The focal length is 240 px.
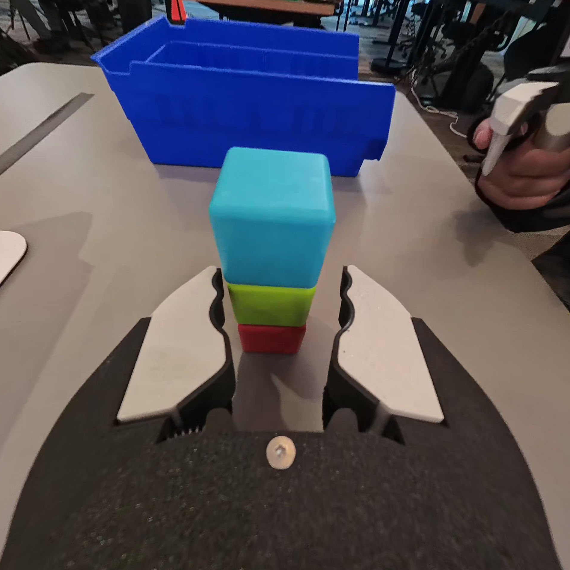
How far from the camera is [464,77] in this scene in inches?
88.30

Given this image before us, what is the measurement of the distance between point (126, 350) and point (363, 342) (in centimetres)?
7.6

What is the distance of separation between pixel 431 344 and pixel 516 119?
18.2 cm

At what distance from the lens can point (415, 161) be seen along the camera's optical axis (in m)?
0.352

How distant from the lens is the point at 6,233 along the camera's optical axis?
22.0 cm

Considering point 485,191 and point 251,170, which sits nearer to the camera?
point 251,170

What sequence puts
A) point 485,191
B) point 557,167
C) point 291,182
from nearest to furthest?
point 291,182
point 557,167
point 485,191

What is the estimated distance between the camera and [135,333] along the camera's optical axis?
0.269 feet

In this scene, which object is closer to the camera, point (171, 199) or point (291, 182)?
point (291, 182)

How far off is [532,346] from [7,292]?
0.421 m

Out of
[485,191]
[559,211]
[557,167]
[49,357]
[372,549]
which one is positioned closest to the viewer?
[372,549]

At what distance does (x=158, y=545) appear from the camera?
0.126 ft

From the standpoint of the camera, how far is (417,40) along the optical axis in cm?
283.3

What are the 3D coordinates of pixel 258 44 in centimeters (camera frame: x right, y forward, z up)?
(-3.8, 35.2, 35.2)

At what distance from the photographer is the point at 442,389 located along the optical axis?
0.214 feet

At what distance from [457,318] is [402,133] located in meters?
0.346

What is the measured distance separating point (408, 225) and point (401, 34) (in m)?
5.474

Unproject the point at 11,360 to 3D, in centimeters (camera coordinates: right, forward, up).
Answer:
(-18.5, 16.3, -5.1)

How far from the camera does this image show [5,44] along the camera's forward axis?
1992 millimetres

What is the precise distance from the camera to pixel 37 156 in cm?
29.8

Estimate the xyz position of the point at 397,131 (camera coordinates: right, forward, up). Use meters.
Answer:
(0.190, 0.407, 0.260)

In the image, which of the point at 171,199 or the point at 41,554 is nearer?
the point at 41,554

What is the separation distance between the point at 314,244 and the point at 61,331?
20.0cm
